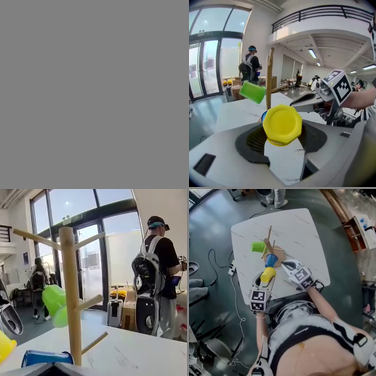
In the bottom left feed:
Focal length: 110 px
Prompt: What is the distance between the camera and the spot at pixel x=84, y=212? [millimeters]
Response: I'd say 2951 mm.

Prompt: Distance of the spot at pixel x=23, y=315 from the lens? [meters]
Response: I'd say 2.74 m.

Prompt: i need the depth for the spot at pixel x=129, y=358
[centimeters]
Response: I'd estimate 33 cm.

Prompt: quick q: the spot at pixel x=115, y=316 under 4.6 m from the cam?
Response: yes

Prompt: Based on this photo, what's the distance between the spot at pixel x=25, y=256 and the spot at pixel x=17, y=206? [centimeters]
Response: Somewhere around 229 cm.

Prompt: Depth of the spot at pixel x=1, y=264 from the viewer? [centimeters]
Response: Roughly 442 cm from the viewpoint.

